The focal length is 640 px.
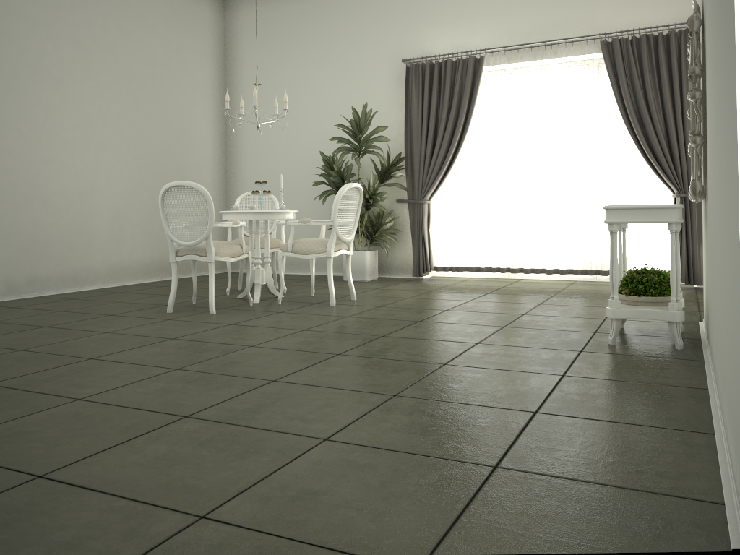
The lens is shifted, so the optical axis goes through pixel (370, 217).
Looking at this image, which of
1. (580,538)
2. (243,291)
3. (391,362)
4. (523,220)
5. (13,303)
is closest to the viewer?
(580,538)

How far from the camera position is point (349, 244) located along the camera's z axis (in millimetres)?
5801

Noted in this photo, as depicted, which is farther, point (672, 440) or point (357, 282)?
point (357, 282)

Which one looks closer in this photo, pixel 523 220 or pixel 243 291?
pixel 243 291

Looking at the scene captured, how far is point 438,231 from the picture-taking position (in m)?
8.01

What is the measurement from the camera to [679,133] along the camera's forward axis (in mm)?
6324

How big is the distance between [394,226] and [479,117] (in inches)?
66.9

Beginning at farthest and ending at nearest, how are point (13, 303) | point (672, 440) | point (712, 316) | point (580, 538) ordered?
point (13, 303), point (712, 316), point (672, 440), point (580, 538)

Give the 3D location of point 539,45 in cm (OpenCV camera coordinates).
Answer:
(191, -194, 719)

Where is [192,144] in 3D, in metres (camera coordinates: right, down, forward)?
(-2.37, -0.98, 8.54)

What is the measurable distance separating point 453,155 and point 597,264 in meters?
2.01

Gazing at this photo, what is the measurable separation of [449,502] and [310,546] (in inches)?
16.1

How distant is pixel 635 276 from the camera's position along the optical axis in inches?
151

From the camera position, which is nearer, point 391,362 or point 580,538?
point 580,538

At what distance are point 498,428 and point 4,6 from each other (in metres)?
6.27

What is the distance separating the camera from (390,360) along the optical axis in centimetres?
336

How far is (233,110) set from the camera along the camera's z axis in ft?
29.8

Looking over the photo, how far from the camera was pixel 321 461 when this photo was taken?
1972mm

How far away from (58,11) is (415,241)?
15.2 ft

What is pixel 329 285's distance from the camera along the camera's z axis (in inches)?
217

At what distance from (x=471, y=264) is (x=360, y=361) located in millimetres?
4303

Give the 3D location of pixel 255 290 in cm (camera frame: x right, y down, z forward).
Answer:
(-105, 67, 583)

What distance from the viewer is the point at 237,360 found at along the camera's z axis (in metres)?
3.41
